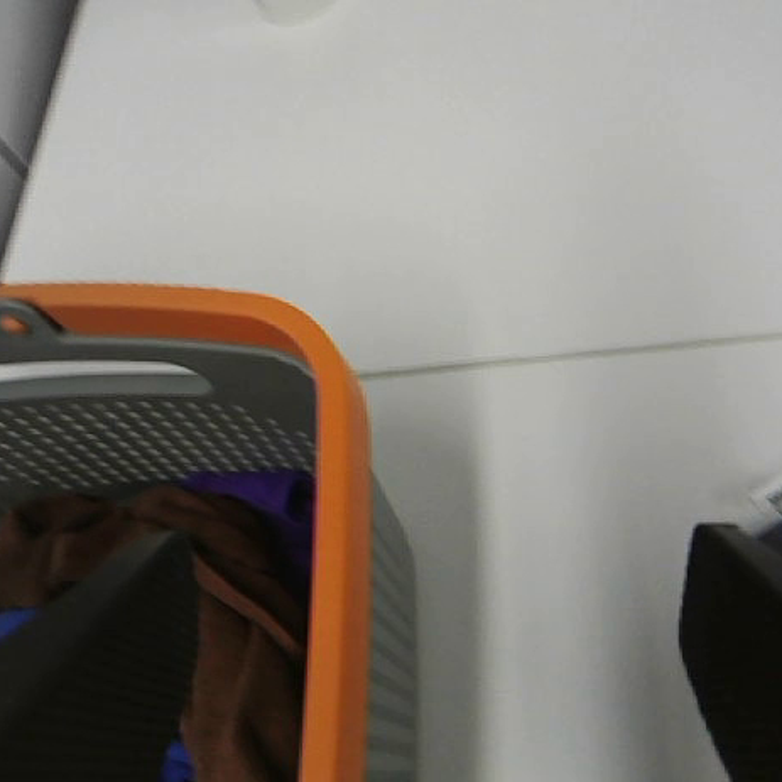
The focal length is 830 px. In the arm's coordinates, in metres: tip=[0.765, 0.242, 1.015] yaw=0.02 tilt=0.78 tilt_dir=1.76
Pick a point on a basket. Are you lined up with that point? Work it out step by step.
Basket: at (244, 387)
Where the gripper would land if lowered straight down: (525, 684)
Error right in the image ≈ -0.096 m
Error up in the image ≈ 0.098 m
Image right, in the arm's axes = (cos(yaw), sin(yaw)) = (cos(0.02), sin(0.02)) = (1.000, 0.020)
Image up, in the arm's axes = (-sin(yaw), cos(yaw)) = (-0.020, 1.000)
Move = error right · image right + error up · image up = -0.096 · (1.000, 0.020) + 0.098 · (-0.020, 1.000) = (-0.098, 0.096) m
New position = tip + move = (0.765, 0.242) + (-0.098, 0.096) = (0.667, 0.338) m
Distance to move = √((-0.098)² + 0.096²) = 0.137 m
Lined up (within 0.02 m)? 0.137 ≥ 0.02, so no
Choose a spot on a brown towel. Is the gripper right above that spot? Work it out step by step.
Brown towel: at (244, 710)
Where the gripper would land if lowered straight down: (525, 684)
Error right in the image ≈ -0.099 m
Error up in the image ≈ -0.013 m
Image right, in the arm's axes = (cos(yaw), sin(yaw)) = (cos(0.02), sin(0.02)) = (1.000, 0.020)
Image up, in the arm's axes = (-sin(yaw), cos(yaw)) = (-0.020, 1.000)
Move = error right · image right + error up · image up = -0.099 · (1.000, 0.020) + (-0.013) · (-0.020, 1.000) = (-0.099, -0.015) m
New position = tip + move = (0.765, 0.242) + (-0.099, -0.015) = (0.666, 0.227) m
Distance to move = √((-0.099)² + (-0.015)²) = 0.100 m
Lined up (within 0.02 m)? 0.100 ≥ 0.02, so no
